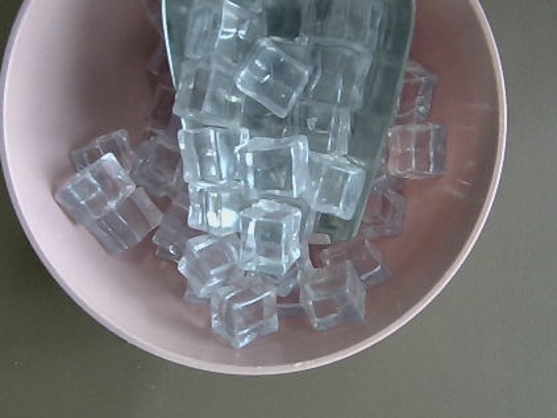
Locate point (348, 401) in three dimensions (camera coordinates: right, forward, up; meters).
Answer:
(0.040, 0.345, -0.109)

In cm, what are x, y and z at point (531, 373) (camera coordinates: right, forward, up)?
(14.3, 34.2, -9.3)

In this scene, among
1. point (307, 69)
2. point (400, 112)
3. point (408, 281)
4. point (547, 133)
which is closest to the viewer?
point (307, 69)

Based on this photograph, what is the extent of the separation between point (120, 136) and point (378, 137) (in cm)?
12.1

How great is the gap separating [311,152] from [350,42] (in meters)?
0.047

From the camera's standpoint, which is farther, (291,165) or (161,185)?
(161,185)

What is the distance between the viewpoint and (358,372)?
13.54 inches

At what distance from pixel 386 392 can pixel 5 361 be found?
21.5 centimetres

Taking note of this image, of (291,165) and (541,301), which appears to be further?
(541,301)

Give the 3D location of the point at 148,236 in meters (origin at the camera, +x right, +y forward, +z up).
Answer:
(-0.065, 0.303, -0.014)

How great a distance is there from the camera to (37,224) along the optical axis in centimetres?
24.5

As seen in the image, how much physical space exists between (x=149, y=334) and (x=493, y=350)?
19.9cm

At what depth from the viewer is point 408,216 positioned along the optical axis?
293 mm

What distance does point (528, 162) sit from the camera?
0.335 metres

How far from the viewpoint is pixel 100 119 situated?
11.71 inches

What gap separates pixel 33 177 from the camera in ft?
0.831

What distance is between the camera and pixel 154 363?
13.57 inches

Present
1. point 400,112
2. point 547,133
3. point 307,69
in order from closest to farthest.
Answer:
point 307,69, point 400,112, point 547,133

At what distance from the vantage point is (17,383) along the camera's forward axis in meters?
0.345

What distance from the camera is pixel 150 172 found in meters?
0.282

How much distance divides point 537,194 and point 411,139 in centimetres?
10.5

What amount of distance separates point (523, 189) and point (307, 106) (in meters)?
0.155

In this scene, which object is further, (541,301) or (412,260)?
(541,301)
